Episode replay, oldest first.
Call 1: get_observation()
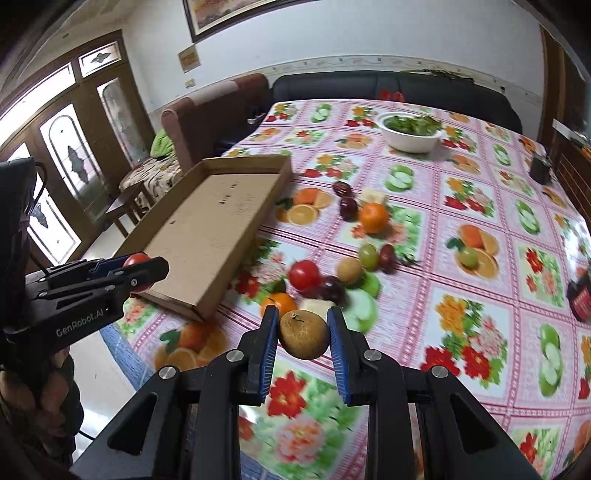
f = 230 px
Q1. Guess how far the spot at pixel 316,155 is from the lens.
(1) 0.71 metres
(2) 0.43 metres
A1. 2

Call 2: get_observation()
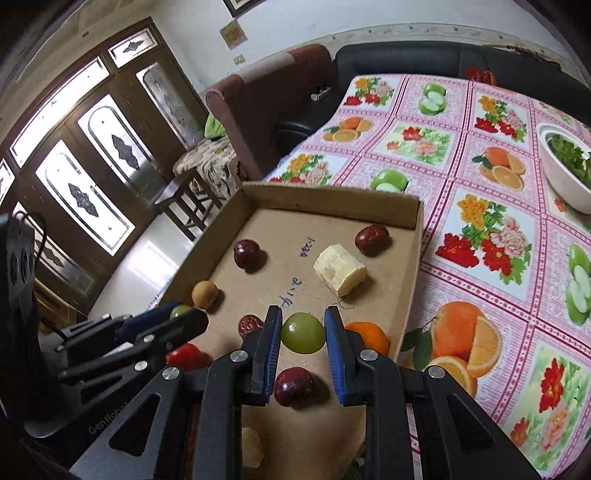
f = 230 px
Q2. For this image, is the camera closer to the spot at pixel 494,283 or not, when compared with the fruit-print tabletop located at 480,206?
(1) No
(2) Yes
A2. 2

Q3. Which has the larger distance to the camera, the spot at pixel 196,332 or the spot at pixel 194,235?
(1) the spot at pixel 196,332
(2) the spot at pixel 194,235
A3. 2

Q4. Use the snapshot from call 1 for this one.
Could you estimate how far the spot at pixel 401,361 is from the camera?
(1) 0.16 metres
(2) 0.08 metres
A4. 1

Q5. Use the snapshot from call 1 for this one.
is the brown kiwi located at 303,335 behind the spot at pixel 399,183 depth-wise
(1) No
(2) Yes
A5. 1

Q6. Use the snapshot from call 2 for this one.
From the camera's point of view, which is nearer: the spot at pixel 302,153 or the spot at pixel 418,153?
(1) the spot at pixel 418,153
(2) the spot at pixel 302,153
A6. 1

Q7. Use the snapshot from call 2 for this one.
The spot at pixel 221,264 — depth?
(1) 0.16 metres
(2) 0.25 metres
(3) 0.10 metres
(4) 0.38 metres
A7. 2

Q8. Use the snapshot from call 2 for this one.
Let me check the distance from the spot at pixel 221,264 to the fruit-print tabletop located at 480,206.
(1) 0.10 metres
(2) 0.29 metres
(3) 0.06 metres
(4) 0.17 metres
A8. 2

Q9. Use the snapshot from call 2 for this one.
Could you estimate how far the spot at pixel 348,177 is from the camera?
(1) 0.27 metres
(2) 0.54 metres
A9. 1

